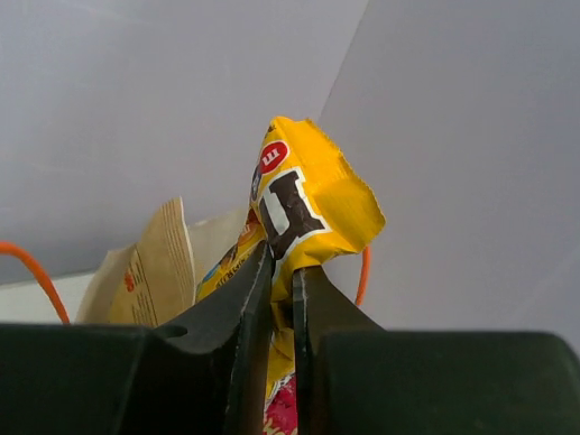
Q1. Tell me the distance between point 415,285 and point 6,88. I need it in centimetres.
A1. 51.9 centimetres.

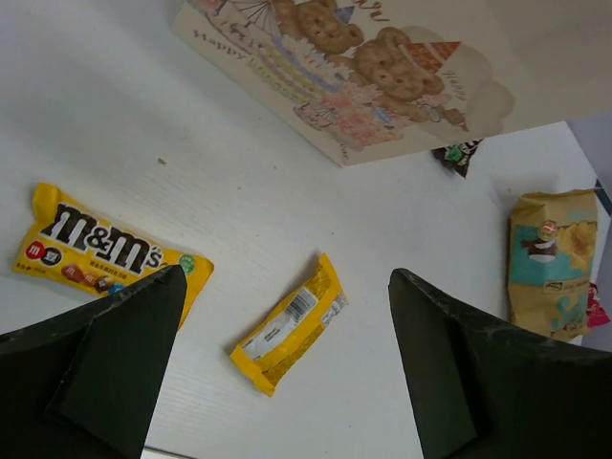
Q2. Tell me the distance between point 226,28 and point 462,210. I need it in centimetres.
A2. 39.5 centimetres.

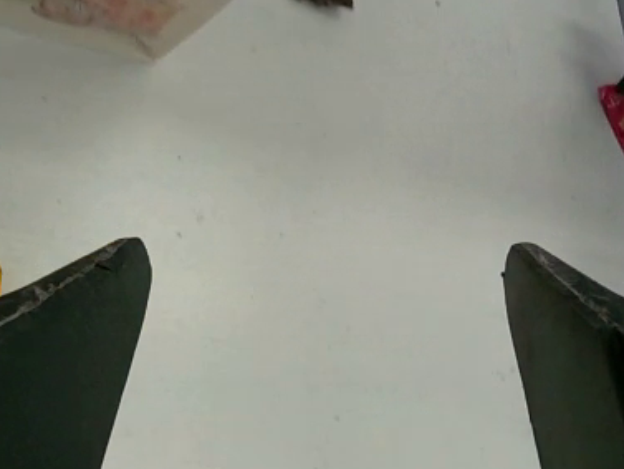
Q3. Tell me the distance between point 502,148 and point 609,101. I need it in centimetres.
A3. 24.6 centimetres.

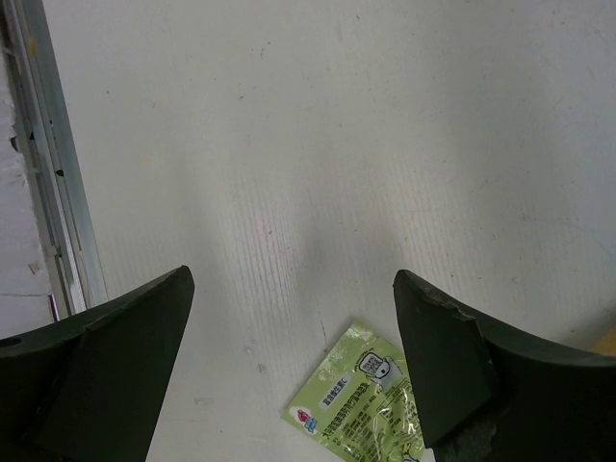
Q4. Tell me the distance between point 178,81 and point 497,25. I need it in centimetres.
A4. 21.5 centimetres.

